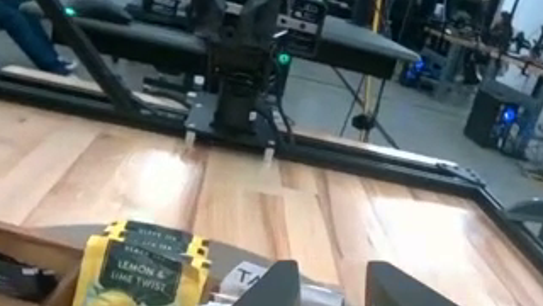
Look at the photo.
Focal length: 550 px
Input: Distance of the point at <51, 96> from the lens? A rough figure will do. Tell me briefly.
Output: 737 mm or so.
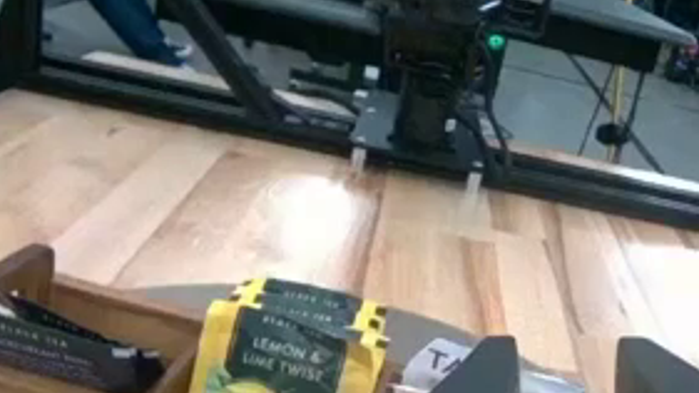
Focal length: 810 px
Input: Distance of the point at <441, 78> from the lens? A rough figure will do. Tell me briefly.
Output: 732 mm or so.
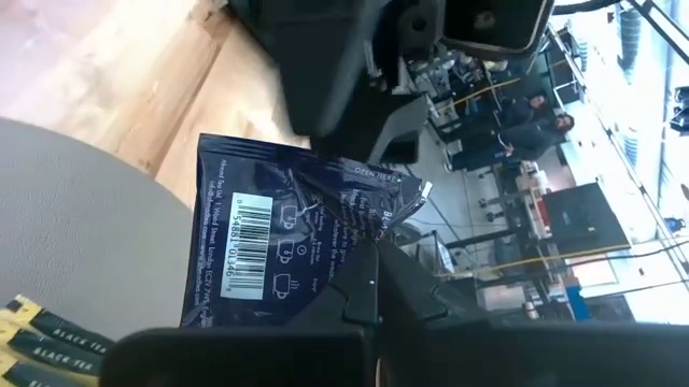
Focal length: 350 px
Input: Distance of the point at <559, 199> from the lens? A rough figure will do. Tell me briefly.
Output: 2940 mm or so.
